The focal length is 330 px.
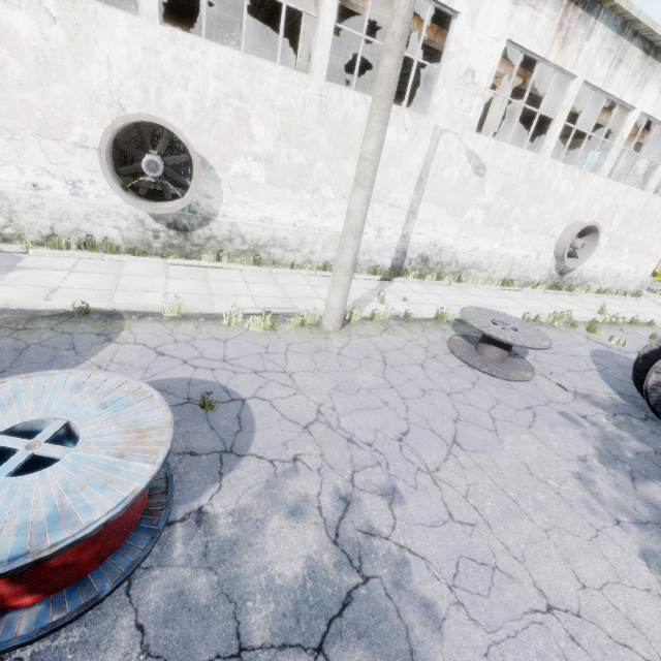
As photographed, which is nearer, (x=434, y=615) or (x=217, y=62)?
(x=434, y=615)

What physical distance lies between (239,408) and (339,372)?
2.07m

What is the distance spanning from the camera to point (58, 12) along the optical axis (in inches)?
270

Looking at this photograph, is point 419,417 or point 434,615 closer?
point 434,615

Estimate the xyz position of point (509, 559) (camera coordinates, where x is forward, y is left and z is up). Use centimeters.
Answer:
(359, -195, -249)

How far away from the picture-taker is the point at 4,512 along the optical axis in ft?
7.26

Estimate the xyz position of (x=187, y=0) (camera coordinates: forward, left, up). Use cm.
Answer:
(1873, 811, 1871)

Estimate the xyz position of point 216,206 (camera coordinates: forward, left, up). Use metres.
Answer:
(9.68, 3.34, 3.65)

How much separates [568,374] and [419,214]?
7278 millimetres

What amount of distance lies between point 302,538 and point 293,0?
20.2 meters

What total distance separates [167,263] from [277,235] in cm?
341

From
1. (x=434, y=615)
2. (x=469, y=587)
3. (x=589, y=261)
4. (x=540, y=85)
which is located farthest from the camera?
(x=589, y=261)

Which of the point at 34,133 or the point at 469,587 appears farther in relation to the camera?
the point at 34,133

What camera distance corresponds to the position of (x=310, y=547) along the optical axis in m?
3.27

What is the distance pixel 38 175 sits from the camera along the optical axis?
795 centimetres

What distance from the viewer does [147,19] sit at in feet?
24.2

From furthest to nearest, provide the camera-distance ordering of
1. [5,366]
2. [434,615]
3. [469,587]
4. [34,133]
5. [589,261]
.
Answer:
[589,261]
[34,133]
[5,366]
[469,587]
[434,615]

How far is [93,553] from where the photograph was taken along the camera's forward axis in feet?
8.61

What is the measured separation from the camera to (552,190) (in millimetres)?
14156

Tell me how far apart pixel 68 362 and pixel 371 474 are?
4.70 meters

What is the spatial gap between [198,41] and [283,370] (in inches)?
321

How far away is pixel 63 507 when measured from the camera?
232cm

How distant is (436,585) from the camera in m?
3.21
